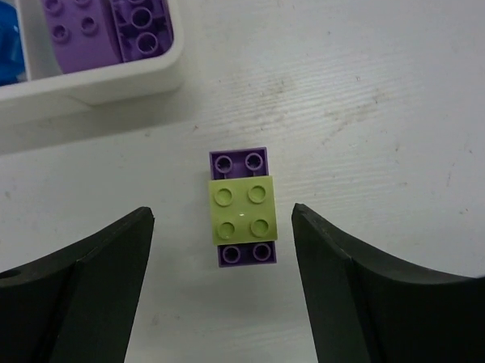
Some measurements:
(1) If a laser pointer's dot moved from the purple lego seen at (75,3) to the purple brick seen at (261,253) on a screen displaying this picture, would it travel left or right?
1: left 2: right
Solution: 2
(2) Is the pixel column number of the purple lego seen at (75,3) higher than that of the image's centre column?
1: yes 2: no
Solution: 2
